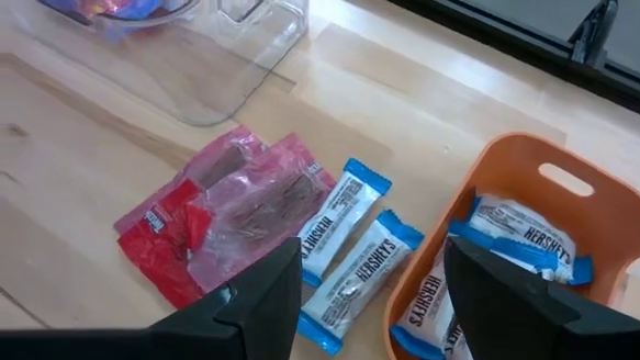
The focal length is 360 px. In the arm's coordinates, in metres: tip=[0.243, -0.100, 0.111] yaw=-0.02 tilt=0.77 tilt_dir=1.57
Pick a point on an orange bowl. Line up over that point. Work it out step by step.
Orange bowl: pixel (598, 214)
Where the gripper would land: (369, 303)
Offset right in the picture ≈ 0.138 m
Offset up in the picture ≈ 0.050 m
Picture right, in the arm's axes = (cos(yaw), sin(yaw)) = (cos(-0.02), sin(-0.02)) = (1.000, -0.020)
Picture up, in the arm's axes = (-sin(yaw), cos(yaw)) = (0.020, 1.000)
Move = offset right × picture right + offset up × picture up = 0.138 × (1.000, -0.020) + 0.050 × (0.020, 1.000) = (0.139, 0.047) m
Goal = tip + move = (0.243, -0.100) + (0.139, 0.047) = (0.382, -0.053) m
Length of the move = √(0.139² + 0.047²) = 0.147 m
Lined up before the move (within 0.02 m)? 0.147 ≥ 0.02, so no
